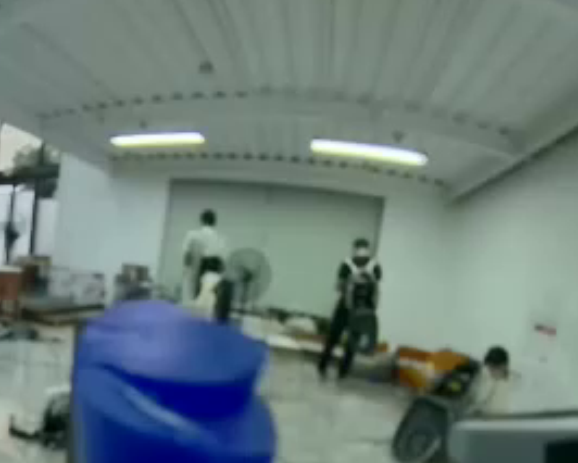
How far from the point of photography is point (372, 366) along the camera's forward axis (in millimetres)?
4285

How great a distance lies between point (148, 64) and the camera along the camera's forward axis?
305.3cm

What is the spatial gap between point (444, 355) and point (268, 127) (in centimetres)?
344.8

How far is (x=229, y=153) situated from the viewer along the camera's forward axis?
5.50 meters

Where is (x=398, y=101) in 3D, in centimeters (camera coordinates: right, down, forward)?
(110.9, -128.8, 356.6)

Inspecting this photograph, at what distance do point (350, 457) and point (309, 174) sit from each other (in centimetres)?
443.0

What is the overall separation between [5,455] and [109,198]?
5.58 m

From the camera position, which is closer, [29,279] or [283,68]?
[283,68]

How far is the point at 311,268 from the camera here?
18.264ft

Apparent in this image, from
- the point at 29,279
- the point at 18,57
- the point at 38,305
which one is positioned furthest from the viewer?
the point at 29,279

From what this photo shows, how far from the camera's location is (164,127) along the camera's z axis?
447.0 cm

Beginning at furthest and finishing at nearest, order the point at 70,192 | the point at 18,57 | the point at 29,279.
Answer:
the point at 70,192, the point at 29,279, the point at 18,57

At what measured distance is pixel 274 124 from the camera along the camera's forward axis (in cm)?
441.3

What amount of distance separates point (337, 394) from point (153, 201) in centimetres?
440.4

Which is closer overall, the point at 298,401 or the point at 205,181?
the point at 298,401

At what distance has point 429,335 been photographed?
17.368 feet

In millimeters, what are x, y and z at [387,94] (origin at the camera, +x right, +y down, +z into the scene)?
(987, -1320, 3490)

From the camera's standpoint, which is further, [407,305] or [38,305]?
[407,305]

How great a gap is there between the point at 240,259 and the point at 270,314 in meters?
1.23

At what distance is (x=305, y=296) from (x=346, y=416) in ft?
9.53

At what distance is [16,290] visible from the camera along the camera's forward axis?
295.4 cm

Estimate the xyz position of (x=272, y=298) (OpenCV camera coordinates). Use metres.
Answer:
(-0.234, 1.076, 5.483)

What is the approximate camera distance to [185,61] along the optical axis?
3.07 metres
